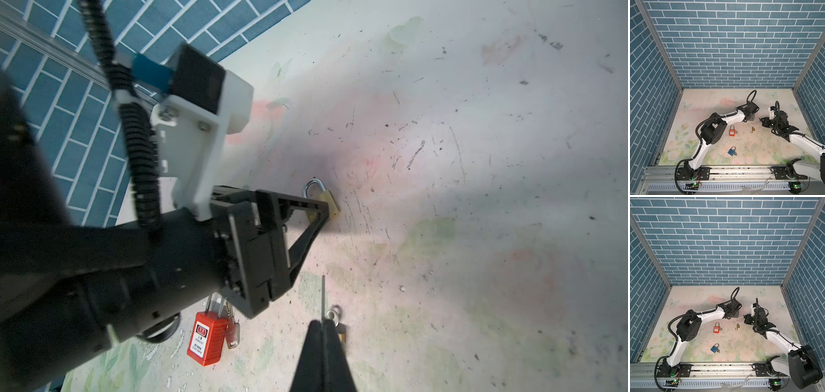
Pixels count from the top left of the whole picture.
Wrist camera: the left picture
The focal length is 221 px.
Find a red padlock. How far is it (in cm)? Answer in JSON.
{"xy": [206, 339], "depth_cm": 25.4}
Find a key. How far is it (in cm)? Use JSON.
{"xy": [323, 291], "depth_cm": 21.4}
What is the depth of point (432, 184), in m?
0.190
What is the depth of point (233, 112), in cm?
14.2
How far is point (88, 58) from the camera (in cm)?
57.5
